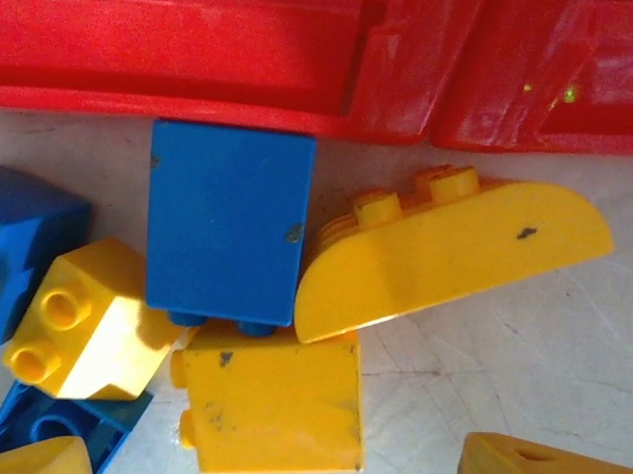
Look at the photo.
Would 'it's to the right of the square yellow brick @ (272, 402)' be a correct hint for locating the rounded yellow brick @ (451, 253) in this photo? yes
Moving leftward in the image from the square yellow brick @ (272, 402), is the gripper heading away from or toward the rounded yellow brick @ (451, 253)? away from
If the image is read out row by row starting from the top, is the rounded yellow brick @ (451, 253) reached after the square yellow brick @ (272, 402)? no
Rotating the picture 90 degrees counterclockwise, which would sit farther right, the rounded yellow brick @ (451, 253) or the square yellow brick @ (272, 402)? the square yellow brick
